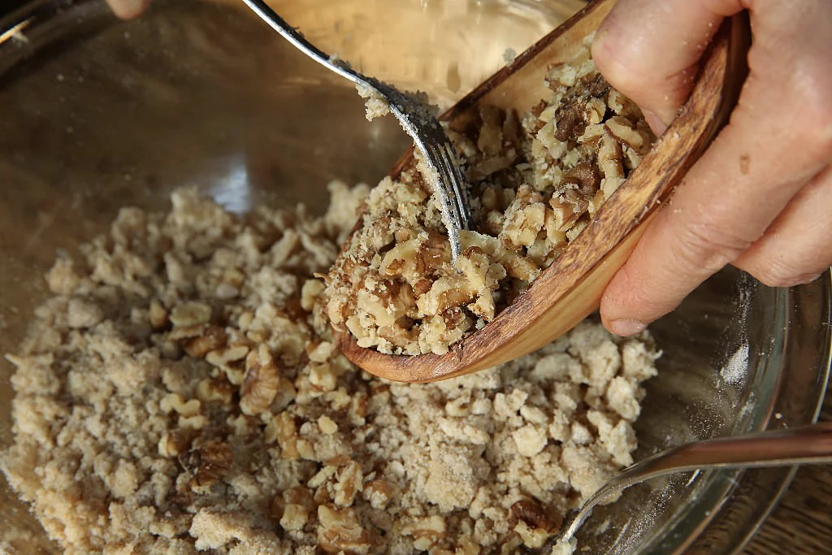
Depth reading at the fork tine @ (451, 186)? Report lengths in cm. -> 25.5
